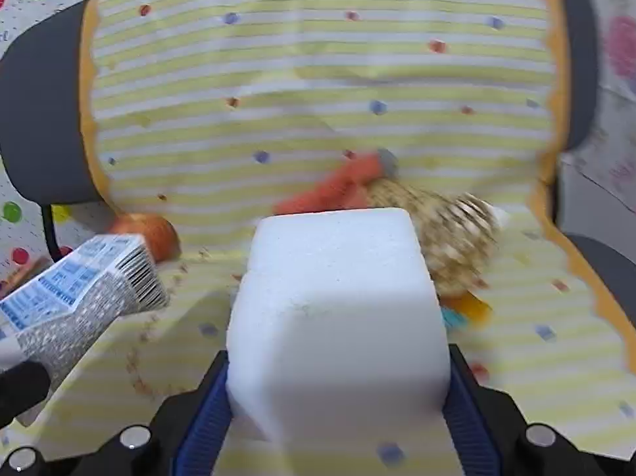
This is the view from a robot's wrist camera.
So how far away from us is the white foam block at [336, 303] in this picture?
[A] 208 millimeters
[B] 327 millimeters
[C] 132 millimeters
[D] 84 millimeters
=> [C]
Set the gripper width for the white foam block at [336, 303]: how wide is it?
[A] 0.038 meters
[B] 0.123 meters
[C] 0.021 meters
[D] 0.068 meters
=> [D]
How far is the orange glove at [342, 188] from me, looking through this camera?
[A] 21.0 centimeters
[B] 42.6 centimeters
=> [B]
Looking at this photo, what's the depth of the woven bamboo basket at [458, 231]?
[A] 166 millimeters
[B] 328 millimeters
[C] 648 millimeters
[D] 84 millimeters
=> [B]
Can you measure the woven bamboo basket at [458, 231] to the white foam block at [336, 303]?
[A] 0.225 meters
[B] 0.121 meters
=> [A]
